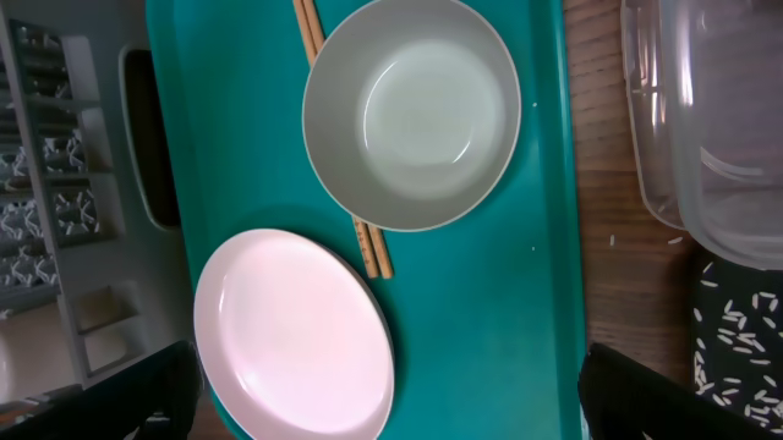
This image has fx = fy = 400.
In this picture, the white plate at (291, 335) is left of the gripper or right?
left

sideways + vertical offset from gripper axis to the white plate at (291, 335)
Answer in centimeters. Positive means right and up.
(-7.8, -14.6)

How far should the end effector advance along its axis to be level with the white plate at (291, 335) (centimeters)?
17.8

